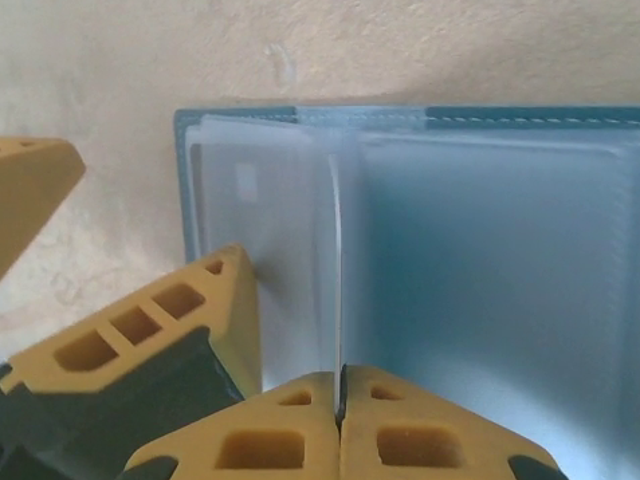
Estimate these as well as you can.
the spot at (324, 347) z-depth	149 millimeters
camera-nearest of the spot at (31, 338) and the spot at (558, 215)	The spot at (558, 215)
Euclidean the spot at (270, 333)–the spot at (132, 331)	53 millimeters
